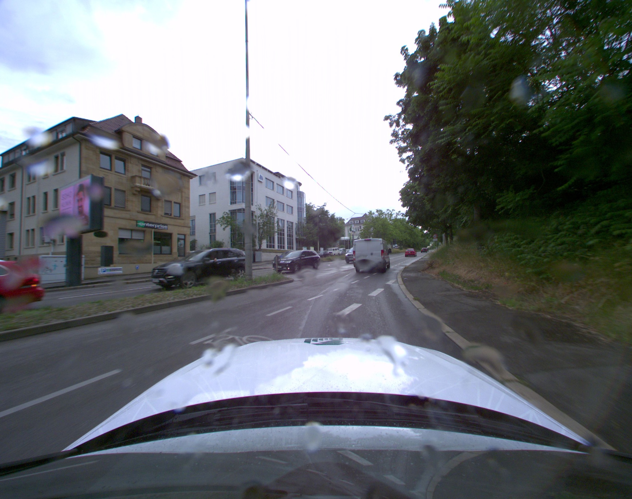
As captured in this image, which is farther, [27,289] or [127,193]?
[127,193]

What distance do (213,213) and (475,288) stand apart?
3959 cm

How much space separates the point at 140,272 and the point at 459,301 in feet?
78.5

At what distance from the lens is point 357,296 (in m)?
7.76

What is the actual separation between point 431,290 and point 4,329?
1034 centimetres

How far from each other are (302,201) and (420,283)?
160 feet

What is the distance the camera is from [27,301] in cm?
633

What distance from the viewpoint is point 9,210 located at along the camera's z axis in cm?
2591

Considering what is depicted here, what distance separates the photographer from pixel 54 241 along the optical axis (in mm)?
21508

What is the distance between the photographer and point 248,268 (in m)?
10.7

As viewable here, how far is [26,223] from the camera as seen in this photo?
948 inches

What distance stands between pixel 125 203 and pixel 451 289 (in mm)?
28158

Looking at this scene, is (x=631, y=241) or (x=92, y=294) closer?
(x=631, y=241)

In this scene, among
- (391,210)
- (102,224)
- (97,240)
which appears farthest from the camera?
(391,210)

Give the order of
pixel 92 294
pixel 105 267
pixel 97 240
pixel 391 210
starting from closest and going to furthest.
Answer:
1. pixel 92 294
2. pixel 105 267
3. pixel 97 240
4. pixel 391 210

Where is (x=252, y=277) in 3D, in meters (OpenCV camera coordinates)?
(-3.06, 1.31, 10.61)

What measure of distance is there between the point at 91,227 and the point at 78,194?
239 cm

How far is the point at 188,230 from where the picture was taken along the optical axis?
28.8 meters

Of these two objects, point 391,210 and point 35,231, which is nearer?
point 35,231

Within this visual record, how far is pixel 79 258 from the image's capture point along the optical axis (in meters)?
14.0

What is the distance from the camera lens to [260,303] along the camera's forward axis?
23.0 feet

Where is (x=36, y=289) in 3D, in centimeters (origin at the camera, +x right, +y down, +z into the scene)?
(-778, 112, 648)

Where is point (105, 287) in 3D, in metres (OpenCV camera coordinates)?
(-10.77, 1.96, 11.84)
